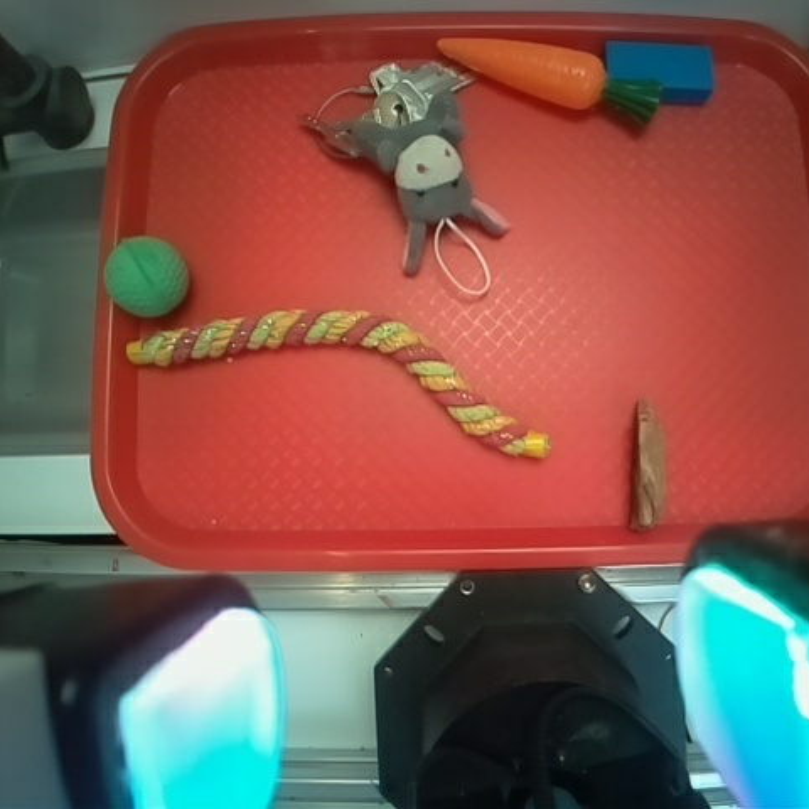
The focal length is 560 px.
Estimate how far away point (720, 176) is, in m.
0.31
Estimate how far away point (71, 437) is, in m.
0.29
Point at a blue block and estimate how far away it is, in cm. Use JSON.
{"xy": [659, 73], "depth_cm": 29.9}
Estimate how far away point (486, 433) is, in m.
0.28
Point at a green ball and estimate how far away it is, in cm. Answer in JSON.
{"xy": [147, 275], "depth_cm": 26.4}
